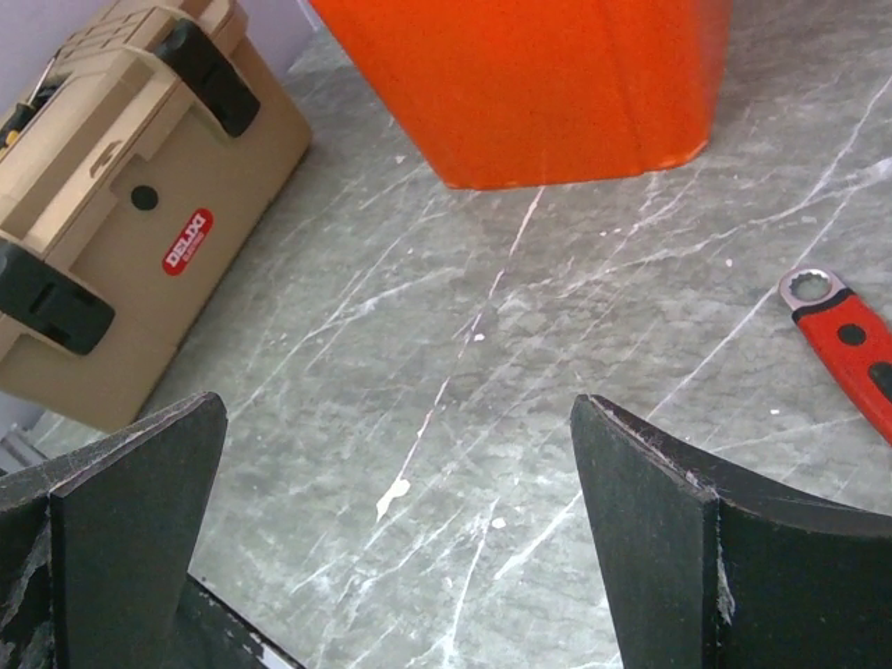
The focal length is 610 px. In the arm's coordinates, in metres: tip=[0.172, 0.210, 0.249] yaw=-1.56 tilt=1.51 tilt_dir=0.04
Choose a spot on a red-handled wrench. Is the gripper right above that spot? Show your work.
Red-handled wrench: pixel (875, 368)
Going straight down, the gripper lands at: (629, 602)
Error right in the image ≈ 0.148 m
Error up in the image ≈ 0.093 m
Image right, in the arm's axes = (cos(yaw), sin(yaw)) = (cos(-1.56), sin(-1.56)) = (0.011, -1.000)
Image up, in the arm's axes = (-sin(yaw), cos(yaw)) = (1.000, 0.011)
Move = error right * image right + error up * image up = 0.148 * (0.011, -1.000) + 0.093 * (1.000, 0.011) = (0.095, -0.147) m
Target = tip + move = (0.172, 0.210) + (0.095, -0.147) = (0.267, 0.063) m
Distance to move = sqrt(0.095^2 + (-0.147)^2) = 0.175 m
Lined up (within 0.02 m)? 0.175 >= 0.02, so no
